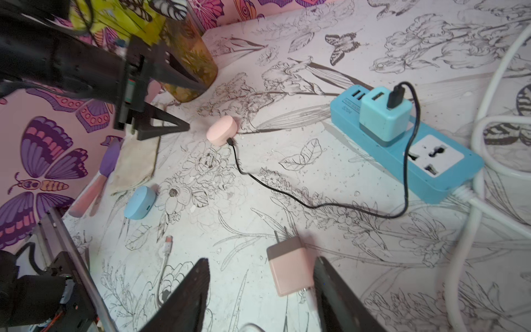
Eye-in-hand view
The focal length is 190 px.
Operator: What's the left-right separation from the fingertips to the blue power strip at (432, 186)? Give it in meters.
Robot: right by 0.155
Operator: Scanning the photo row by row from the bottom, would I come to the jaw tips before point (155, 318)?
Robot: no
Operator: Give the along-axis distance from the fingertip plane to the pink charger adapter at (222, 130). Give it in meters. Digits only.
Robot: 0.263
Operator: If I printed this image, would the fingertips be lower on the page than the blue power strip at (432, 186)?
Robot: yes
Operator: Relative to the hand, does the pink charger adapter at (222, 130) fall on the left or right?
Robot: left
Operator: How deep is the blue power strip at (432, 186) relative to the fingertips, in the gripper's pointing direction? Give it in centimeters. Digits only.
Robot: 8.2
